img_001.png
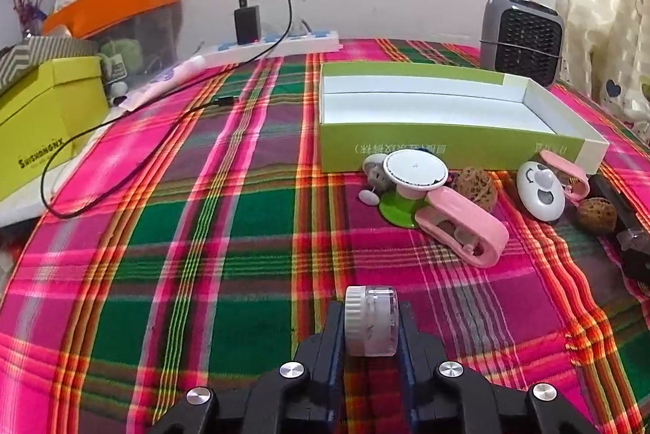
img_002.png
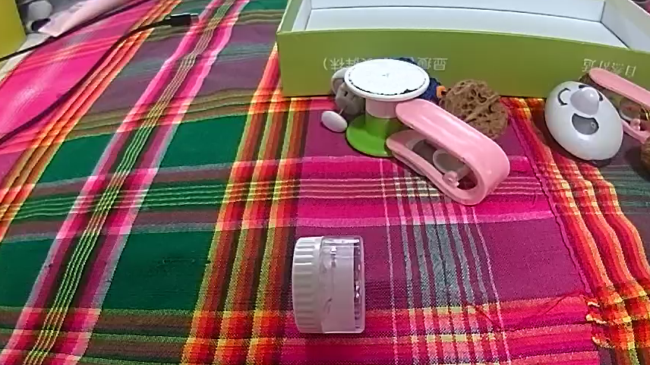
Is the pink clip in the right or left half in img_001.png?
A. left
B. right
B.
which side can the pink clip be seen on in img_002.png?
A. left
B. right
B.
